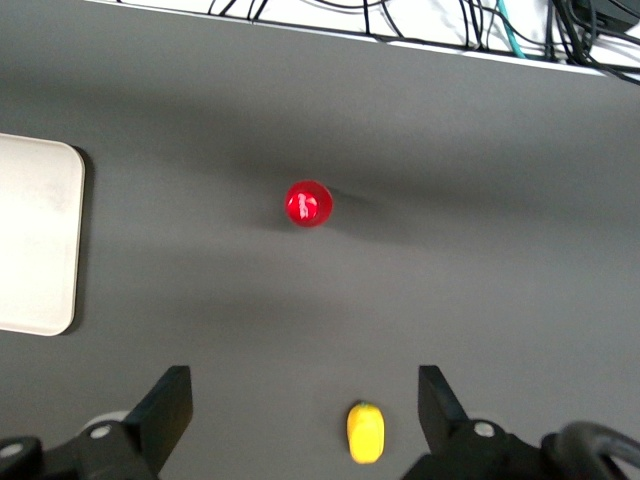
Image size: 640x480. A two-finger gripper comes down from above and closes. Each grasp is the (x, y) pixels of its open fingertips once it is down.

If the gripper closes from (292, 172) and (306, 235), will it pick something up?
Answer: Yes

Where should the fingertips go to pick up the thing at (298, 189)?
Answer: [[301, 170], [311, 234]]

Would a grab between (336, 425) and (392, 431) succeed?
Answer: Yes

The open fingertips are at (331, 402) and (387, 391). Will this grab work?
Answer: No

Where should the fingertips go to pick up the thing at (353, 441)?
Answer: [[339, 427], [388, 427]]

